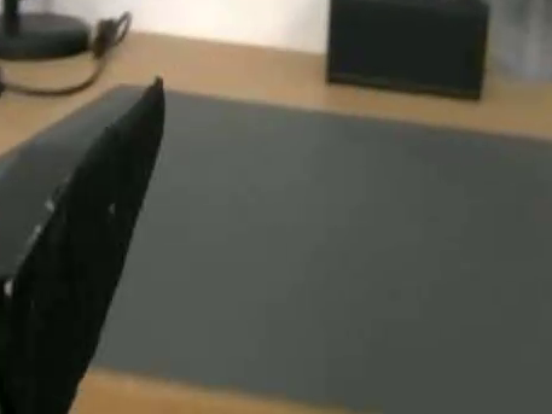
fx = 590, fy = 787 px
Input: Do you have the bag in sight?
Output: No
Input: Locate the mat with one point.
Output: x=367, y=239
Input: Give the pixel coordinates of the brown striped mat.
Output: I don't see a brown striped mat.
